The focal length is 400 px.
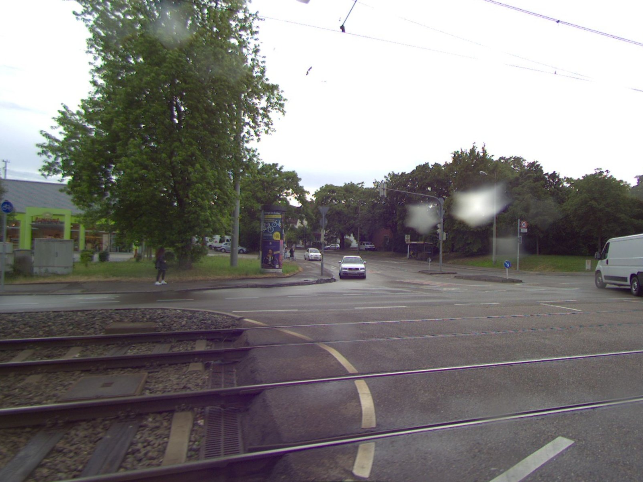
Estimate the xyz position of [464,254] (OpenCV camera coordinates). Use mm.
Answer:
(18100, 1586, 48911)

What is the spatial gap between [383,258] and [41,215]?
1612 inches

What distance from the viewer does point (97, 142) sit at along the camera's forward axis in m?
16.4

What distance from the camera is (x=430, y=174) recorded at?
5509 cm

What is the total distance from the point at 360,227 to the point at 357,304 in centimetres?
6830

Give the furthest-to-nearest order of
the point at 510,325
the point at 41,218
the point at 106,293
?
1. the point at 41,218
2. the point at 106,293
3. the point at 510,325

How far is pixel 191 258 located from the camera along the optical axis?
68.6 feet

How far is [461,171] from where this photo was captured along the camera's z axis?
47.1 meters

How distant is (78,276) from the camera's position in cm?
1686

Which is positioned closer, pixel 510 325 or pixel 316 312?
pixel 510 325

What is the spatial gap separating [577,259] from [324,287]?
28.5 m

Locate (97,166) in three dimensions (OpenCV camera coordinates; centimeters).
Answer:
(-929, -296, 1718)

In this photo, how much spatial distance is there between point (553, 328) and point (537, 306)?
320 centimetres

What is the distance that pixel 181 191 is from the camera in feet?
56.7

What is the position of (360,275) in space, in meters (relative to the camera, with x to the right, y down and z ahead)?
(2.61, 2.20, 26.08)

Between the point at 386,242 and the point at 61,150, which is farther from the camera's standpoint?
the point at 386,242

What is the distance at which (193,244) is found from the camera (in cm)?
2052

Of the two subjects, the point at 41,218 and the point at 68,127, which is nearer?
the point at 68,127

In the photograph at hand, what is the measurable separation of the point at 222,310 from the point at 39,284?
1049 centimetres

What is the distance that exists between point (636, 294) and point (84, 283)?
2030 cm

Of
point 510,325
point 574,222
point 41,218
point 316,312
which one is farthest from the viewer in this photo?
point 41,218

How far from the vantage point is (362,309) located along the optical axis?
365 inches

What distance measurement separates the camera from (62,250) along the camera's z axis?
61.4 ft
